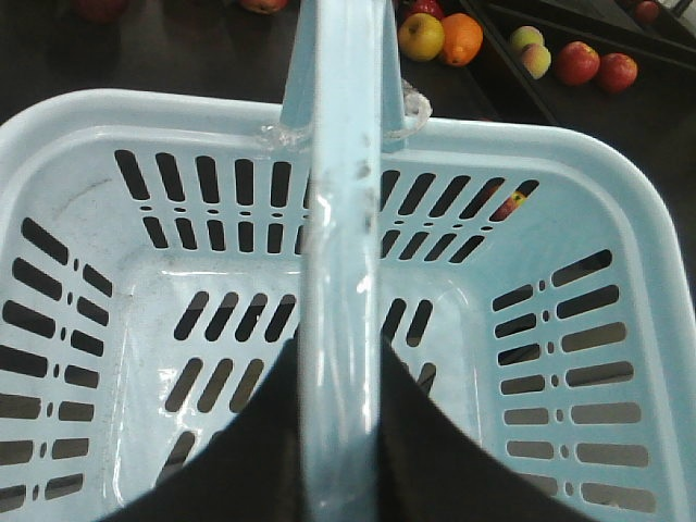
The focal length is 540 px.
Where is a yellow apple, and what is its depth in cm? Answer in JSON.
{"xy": [421, 33], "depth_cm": 98.6}
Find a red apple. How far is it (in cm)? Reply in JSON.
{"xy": [576, 62], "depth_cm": 124.7}
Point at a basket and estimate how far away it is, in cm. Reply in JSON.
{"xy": [539, 314], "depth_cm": 27.7}
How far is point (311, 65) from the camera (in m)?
0.137
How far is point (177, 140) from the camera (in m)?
0.220
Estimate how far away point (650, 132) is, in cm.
132.9
